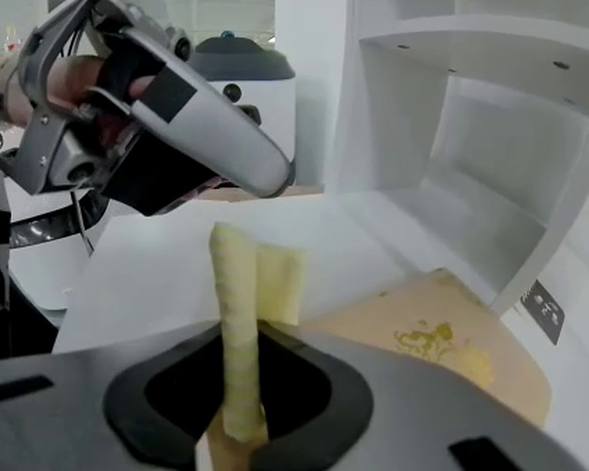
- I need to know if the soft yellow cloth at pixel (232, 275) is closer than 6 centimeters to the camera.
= no
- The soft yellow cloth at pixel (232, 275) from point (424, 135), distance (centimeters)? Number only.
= 42.9
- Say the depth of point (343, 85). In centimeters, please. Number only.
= 26.1
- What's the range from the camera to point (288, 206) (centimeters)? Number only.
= 33.3
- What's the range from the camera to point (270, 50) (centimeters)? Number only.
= 50.5
